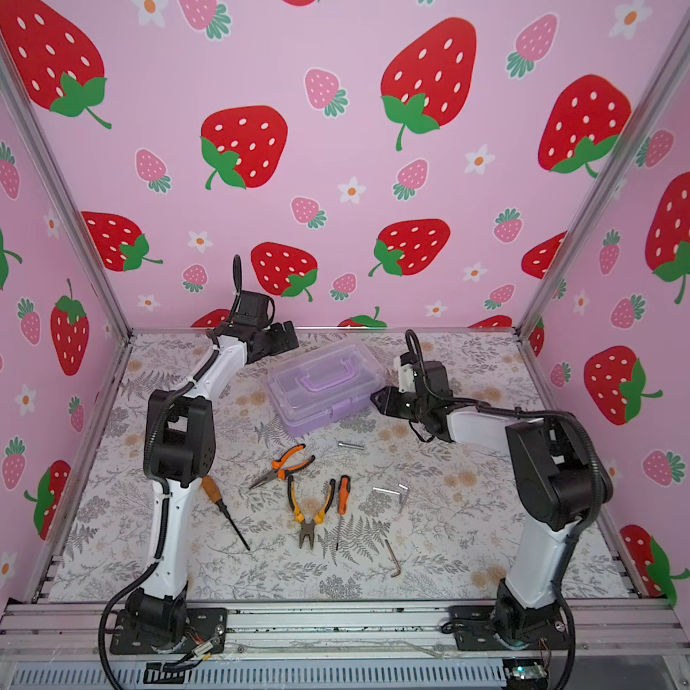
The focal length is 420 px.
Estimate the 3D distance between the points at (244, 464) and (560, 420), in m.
0.651
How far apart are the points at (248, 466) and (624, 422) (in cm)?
81.8
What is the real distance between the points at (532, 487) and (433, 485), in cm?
41.4
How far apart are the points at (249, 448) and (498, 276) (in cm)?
80.8
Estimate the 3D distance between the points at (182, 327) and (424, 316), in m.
0.730
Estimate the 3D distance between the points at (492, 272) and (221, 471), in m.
0.874
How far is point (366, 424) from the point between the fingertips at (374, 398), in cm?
7.6
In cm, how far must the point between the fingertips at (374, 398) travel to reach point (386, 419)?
7.7
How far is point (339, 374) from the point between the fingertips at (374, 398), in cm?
10.5
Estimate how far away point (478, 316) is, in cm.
125.3
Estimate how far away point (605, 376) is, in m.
0.945
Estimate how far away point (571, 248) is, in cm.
103.2
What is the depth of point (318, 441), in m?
1.014
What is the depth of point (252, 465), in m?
0.969
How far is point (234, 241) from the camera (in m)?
1.062
